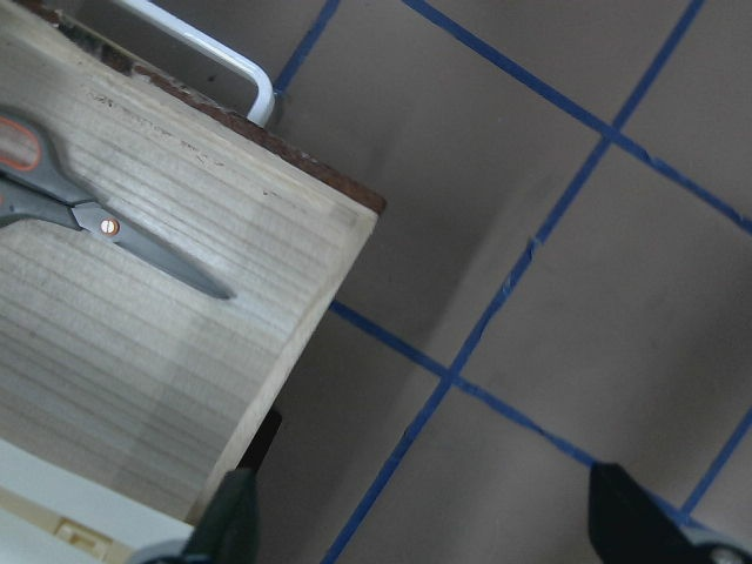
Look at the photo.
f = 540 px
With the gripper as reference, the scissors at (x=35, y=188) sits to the left.
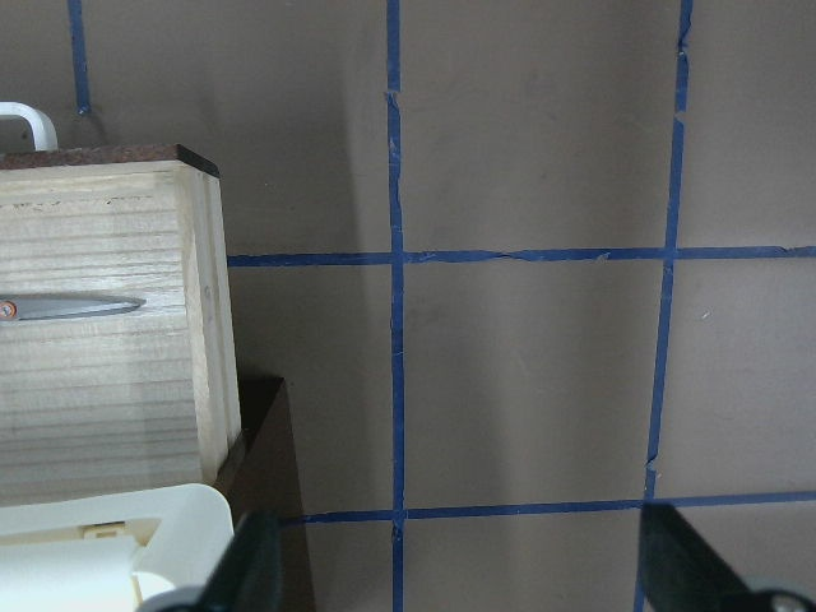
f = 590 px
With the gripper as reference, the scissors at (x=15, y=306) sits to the left.
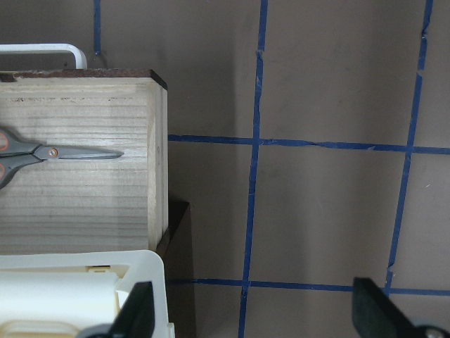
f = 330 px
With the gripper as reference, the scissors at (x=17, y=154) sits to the left.
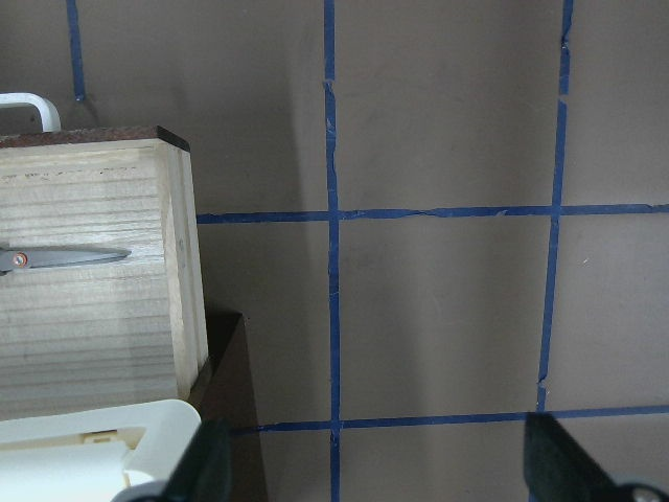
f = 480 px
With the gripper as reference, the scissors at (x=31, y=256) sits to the left.
